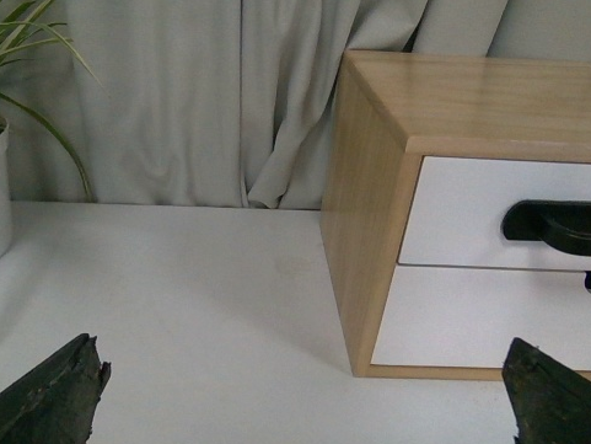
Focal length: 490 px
**What is the lateral distance, with direction, from the gripper tips to the drawer located at (463, 199)? Tell me briefly.**
About 124 mm to the right.

**What's the forward offset of the drawer located at (463, 199) from the fingertips along the tool axis? Tell me briefly.**
Approx. 207 mm.

